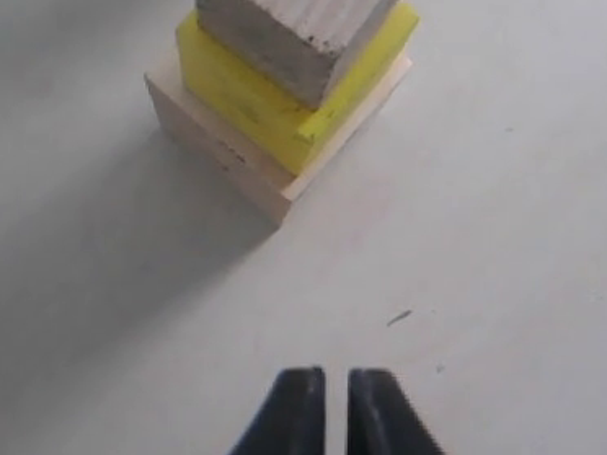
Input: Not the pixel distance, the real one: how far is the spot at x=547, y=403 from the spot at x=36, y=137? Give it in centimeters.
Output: 28.4 centimeters
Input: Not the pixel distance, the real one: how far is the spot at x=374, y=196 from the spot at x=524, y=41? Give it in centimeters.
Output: 11.9 centimeters
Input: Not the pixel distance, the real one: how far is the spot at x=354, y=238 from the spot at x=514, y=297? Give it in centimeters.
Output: 8.7 centimeters
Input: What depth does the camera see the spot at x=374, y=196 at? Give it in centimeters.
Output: 40.8 centimeters
